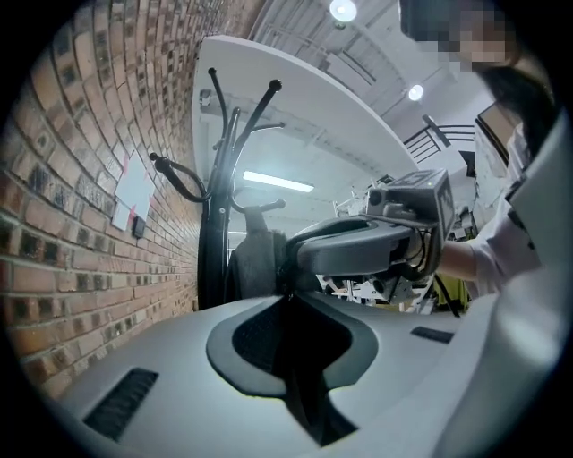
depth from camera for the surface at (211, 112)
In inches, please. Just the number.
40.9
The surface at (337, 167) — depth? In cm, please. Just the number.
227.9
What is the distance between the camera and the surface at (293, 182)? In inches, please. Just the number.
79.2
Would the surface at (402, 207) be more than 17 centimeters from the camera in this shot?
No
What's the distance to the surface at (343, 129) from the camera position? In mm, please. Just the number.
1506
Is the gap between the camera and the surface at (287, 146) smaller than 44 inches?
No
